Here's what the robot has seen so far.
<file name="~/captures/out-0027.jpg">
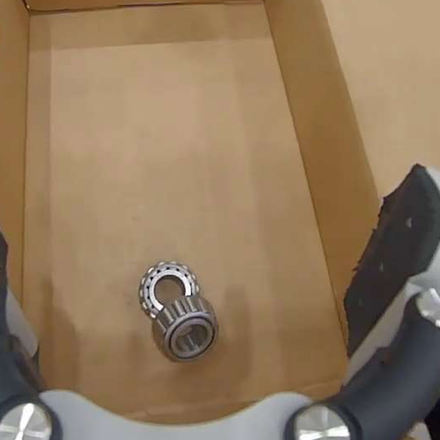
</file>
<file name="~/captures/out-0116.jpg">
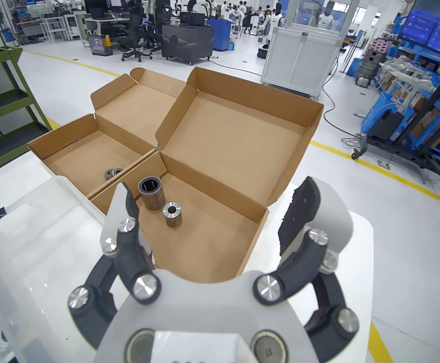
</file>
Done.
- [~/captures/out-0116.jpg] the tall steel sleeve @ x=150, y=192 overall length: 0.082 metres
